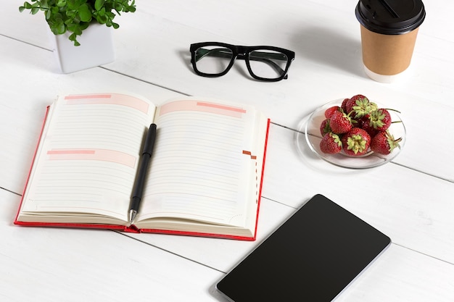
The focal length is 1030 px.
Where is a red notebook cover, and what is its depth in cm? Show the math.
Position in the image: (135, 228)
Edges: (20, 204), (257, 211)
Span in pixels = √((257 - 20)² + (211 - 204)²) = 237 px
True span ≈ 29.4 cm
Depth = focal length × true span / span in pixels = 1030 × 29.4 / 237 = 127.8 cm
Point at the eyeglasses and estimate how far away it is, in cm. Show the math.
Position in the image: (252, 57)
Edges: (191, 56), (291, 62)
Span in pixels = √((291 - 191)² + (62 - 56)²) = 100 px
True span ≈ 14.4 cm
Depth = focal length × true span / span in pixels = 1030 × 14.4 / 100 = 148.3 cm
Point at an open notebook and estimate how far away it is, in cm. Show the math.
Position in the image: (176, 174)
Edges: (32, 165), (263, 163)
Span in pixels = √((263 - 32)² + (165 - 163)²) = 231 px
True span ≈ 29.1 cm
Depth = focal length × true span / span in pixels = 1030 × 29.1 / 231 = 129.8 cm
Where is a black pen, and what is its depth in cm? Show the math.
Position in the image: (142, 172)
Edges: (130, 223), (154, 124)
Span in pixels = √((154 - 130)² + (223 - 124)²) = 102 px
True span ≈ 12.9 cm
Depth = focal length × true span / span in pixels = 1030 × 12.9 / 102 = 130.3 cm
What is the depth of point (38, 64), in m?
1.480
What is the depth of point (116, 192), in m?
1.277
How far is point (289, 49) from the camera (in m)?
1.509
